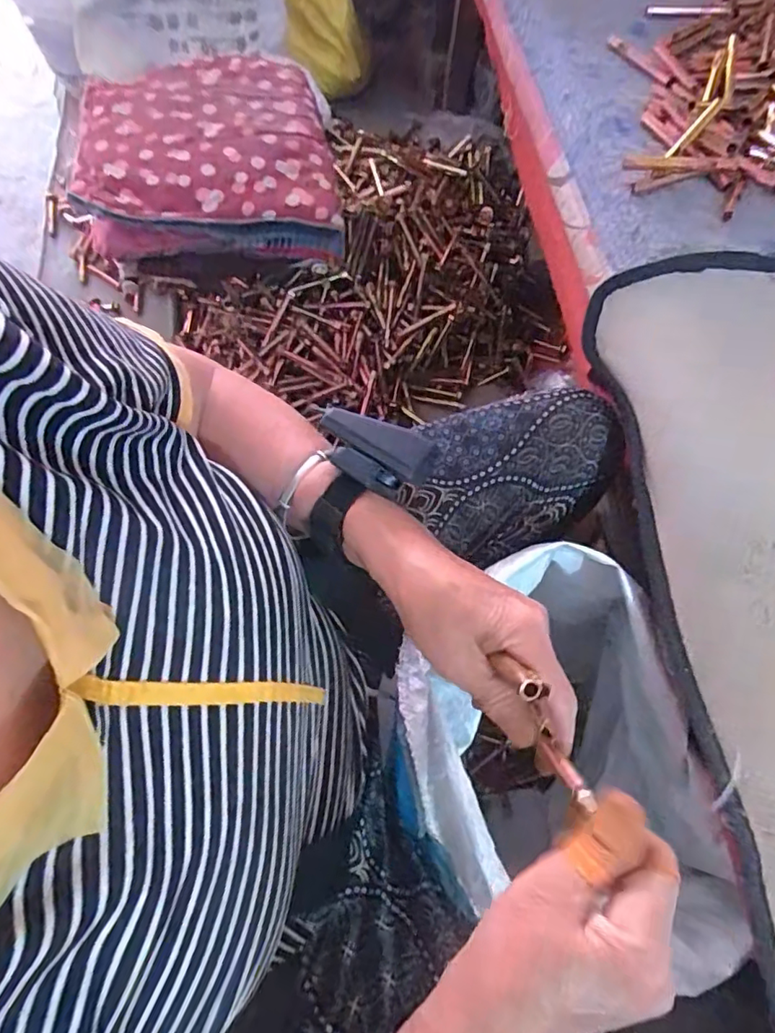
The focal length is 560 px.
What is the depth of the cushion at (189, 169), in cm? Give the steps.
Opposite edges: (70, 171), (335, 171)
Actual span ≈ 37.8 cm
Span in pixels = 335 - 70 = 265 px
Distance = focal length · actual span / span in pixels = 560 · 37.8 / 265 = 79.9 cm
